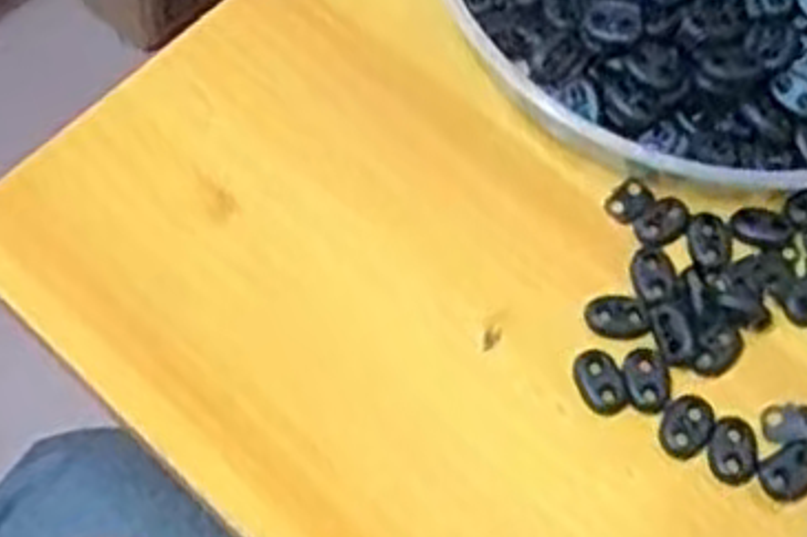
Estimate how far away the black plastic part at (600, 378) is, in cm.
44.7
